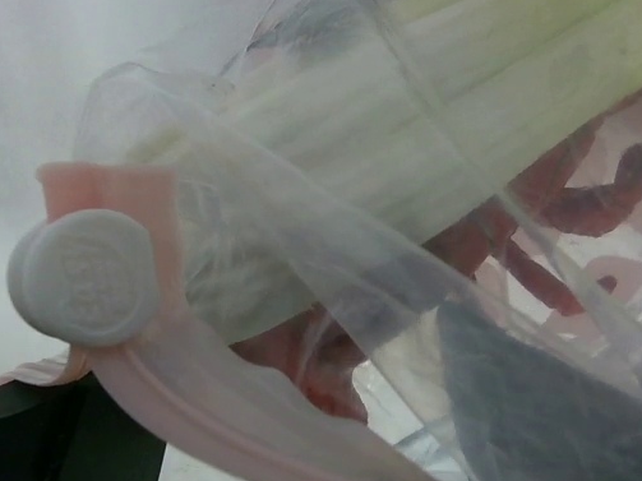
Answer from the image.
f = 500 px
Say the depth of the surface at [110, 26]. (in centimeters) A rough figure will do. The depth is 24 centimeters.
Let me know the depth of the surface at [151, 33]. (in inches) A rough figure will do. Approximately 10 inches.
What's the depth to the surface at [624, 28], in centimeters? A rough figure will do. Close to 22 centimeters.
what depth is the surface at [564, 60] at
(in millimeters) Close to 219 millimeters.
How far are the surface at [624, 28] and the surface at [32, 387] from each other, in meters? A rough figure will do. roughly 0.26 meters
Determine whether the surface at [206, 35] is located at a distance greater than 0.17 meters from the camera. yes
